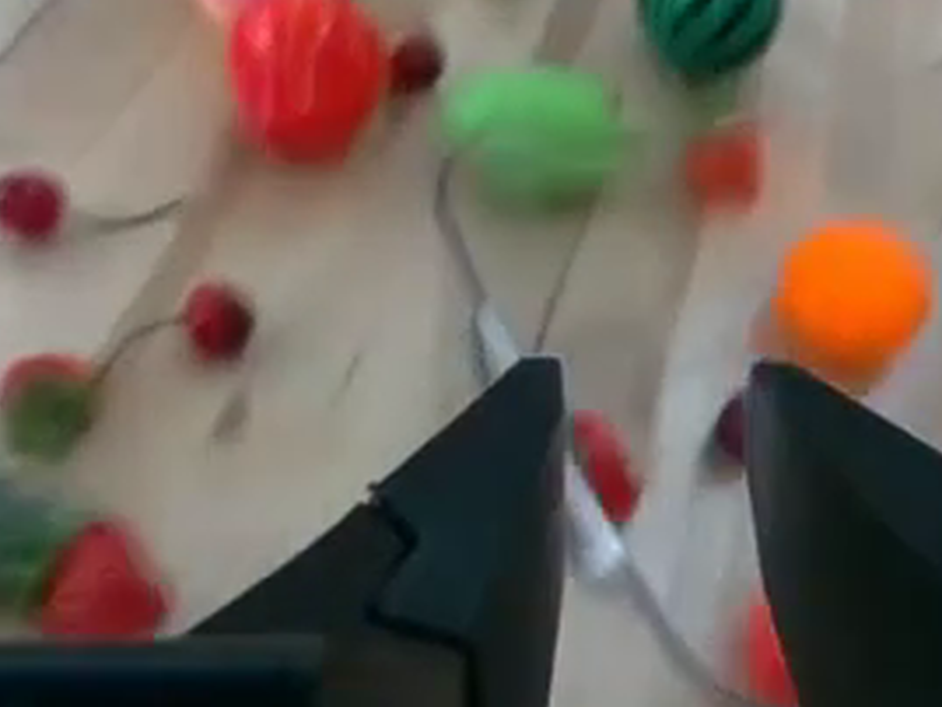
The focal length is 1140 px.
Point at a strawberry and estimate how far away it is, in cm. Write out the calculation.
Location: (106, 603)
Opposite edges: (58, 570), (165, 613)
Size in the image = √((165 − 58)² + (613 − 570)²) = 115 px
True size ≈ 3.0 cm
Depth = focal length × true size ÷ size in the image = 1140 × 3.0 ÷ 115 = 29.7 cm
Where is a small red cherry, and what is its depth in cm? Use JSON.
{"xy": [215, 309], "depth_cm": 35.3}
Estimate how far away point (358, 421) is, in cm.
35.9
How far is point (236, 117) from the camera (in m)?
0.433
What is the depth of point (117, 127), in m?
0.419
